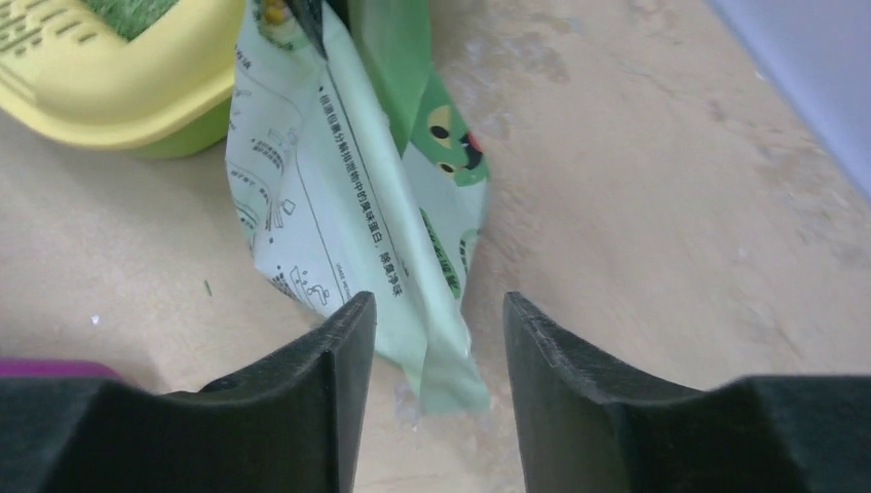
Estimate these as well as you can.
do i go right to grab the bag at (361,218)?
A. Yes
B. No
B

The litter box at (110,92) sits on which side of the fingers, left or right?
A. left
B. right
A

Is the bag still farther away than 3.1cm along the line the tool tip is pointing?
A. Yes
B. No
A

